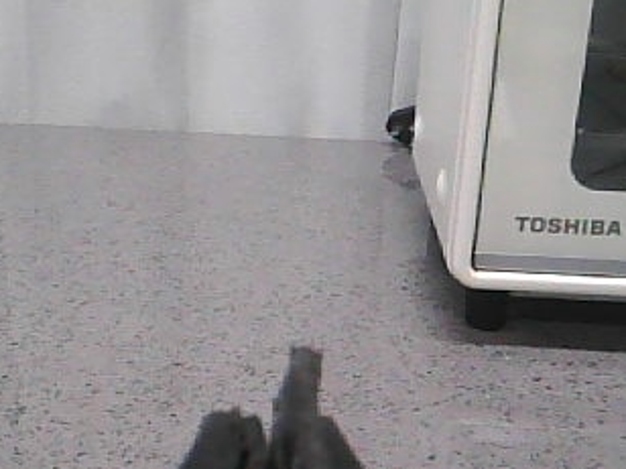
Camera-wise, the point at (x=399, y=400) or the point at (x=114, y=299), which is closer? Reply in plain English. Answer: Of the point at (x=399, y=400) and the point at (x=114, y=299), the one in front from the camera's view is the point at (x=399, y=400).
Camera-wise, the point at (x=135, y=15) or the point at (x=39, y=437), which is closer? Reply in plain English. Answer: Of the point at (x=135, y=15) and the point at (x=39, y=437), the one in front from the camera's view is the point at (x=39, y=437).
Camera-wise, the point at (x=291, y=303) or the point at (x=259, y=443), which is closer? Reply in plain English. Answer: Of the point at (x=291, y=303) and the point at (x=259, y=443), the one in front from the camera's view is the point at (x=259, y=443).
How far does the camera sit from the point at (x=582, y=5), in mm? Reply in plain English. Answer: The point at (x=582, y=5) appears at a camera distance of 374 mm.
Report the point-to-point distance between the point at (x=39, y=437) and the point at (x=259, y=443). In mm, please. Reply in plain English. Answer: The direct distance between the point at (x=39, y=437) and the point at (x=259, y=443) works out to 231 mm.
